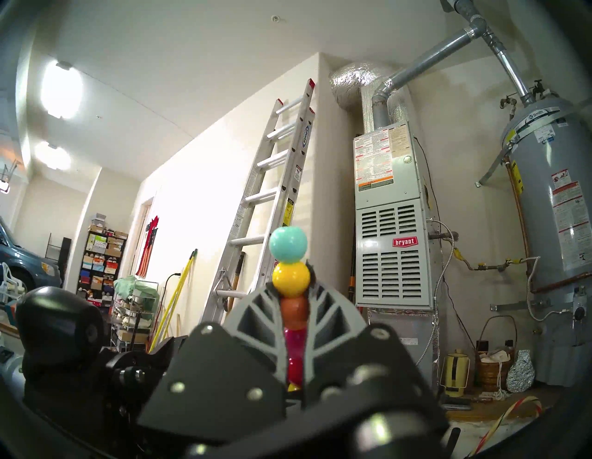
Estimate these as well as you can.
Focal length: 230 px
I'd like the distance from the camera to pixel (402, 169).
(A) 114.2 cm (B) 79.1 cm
A

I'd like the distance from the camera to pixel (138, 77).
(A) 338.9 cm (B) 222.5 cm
B

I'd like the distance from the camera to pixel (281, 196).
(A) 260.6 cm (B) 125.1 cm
B

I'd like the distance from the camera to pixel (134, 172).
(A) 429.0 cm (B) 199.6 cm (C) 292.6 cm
A

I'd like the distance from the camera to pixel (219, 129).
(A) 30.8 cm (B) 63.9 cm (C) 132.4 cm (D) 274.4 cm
D

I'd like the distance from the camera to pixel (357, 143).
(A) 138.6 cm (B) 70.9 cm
A

